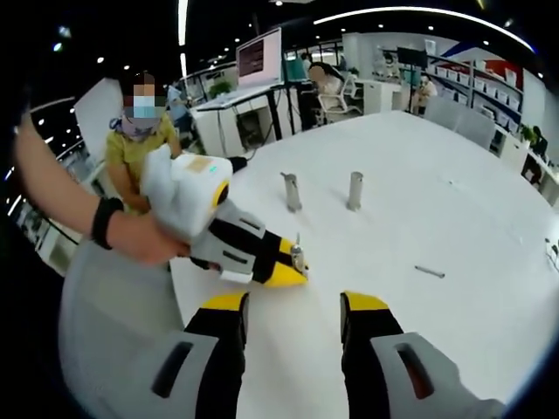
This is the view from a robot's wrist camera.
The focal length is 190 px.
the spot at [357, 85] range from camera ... 2.768 metres.
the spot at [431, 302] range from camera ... 0.163 metres.
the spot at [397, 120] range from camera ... 0.669 metres.
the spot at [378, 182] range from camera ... 0.352 metres.
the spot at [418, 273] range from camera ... 0.197 metres.
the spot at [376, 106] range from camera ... 2.627 metres.
